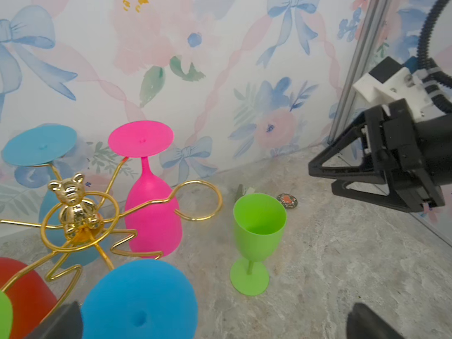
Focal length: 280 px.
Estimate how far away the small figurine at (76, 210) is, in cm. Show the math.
Real size ≈ 4.6 cm
Edges: (65, 179), (83, 228)
Size in the image = √((83 − 65)² + (228 − 179)²) = 52 px
Depth = focal length × real size / size in the image = 280 × 4.6 / 52 = 24.8 cm
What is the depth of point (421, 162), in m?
0.22
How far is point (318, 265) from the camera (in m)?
0.56
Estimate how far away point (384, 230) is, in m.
0.63
